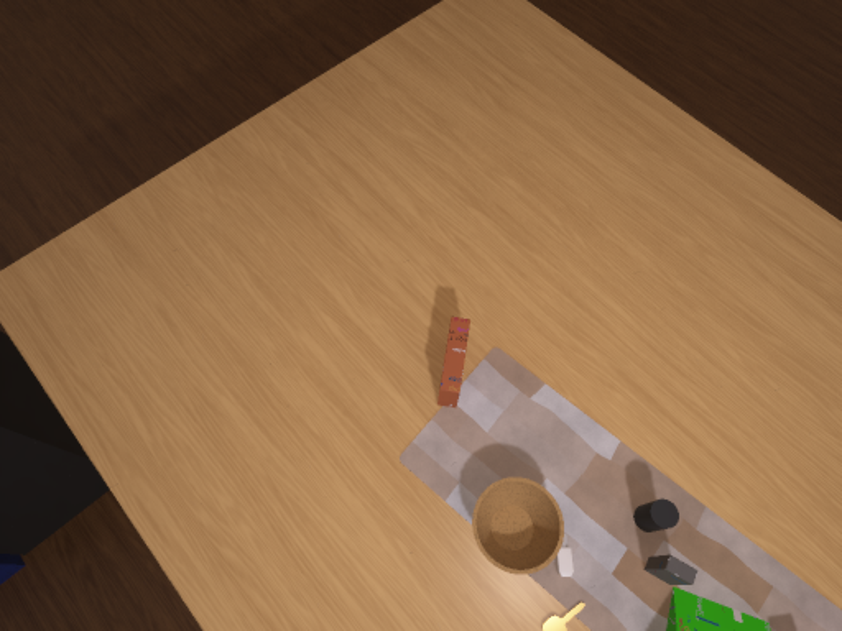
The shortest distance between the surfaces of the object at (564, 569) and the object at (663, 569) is 85 mm.
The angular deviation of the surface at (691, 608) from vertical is 58 degrees.
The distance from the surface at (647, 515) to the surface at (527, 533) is 138 mm.
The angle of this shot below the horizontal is 65 degrees.
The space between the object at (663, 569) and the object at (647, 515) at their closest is 27 mm.
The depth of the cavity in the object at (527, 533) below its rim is 44 mm.
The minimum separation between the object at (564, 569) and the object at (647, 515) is 87 mm.
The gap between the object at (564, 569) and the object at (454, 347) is 192 mm.
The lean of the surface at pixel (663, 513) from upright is 89 degrees.
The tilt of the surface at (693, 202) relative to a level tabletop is 0 degrees.
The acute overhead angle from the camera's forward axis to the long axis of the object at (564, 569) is 2 degrees.
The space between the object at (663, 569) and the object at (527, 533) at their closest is 107 mm.
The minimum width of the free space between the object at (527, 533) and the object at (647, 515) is 98 mm.
